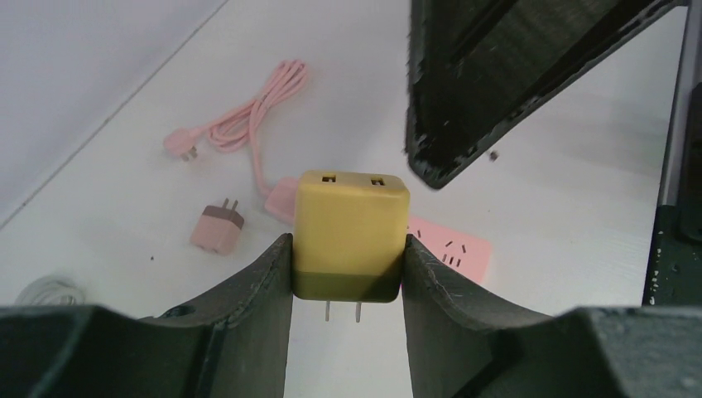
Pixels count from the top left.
If the pink plug at (179, 141) and the yellow plug at (352, 205) were swept rightward together in the camera's view, which of the yellow plug at (352, 205) or the pink plug at (179, 141) would be at the back, liable to be bumped from behind?
Answer:
The pink plug
Should a gripper that must stay clear of the pink plug at (179, 141) avoid moving left from the yellow plug at (352, 205), as seen by the camera?
Answer:
Yes
Moving straight at a fixed speed, which of the yellow plug at (352, 205) or the pink plug at (179, 141) would take the camera more seconds to touch?
Answer:
The pink plug
